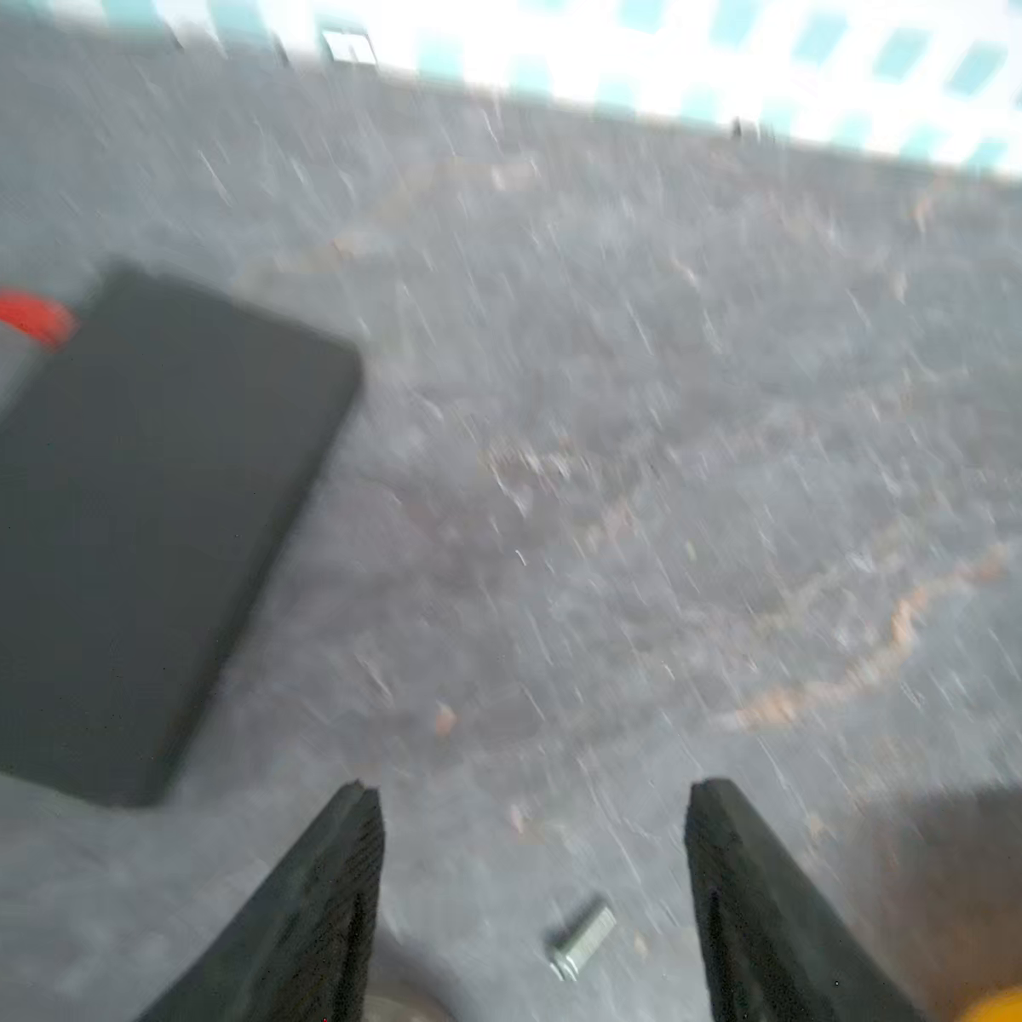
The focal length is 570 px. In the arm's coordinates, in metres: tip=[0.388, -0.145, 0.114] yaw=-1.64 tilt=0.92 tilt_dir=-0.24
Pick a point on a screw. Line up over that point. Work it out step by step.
Screw: pixel (577, 945)
Where the gripper would land: (455, 800)
Error right in the image ≈ 0.041 m
Error up in the image ≈ -0.039 m
Image right, in the arm's axes = (cos(yaw), sin(yaw)) = (cos(-1.64), sin(-1.64)) = (-0.069, -0.998)
Image up, in the arm's axes = (-sin(yaw), cos(yaw)) = (0.998, -0.069)
Move = error right × image right + error up × image up = 0.041 × (-0.069, -0.998) + (-0.039) × (0.998, -0.069) = (-0.042, -0.038) m
New position = tip + move = (0.388, -0.145) + (-0.042, -0.038) = (0.346, -0.183) m
Distance to move = √((-0.042)² + (-0.038)²) = 0.057 m
Lined up before the move (within 0.02 m)? 0.057 ≥ 0.02, so no
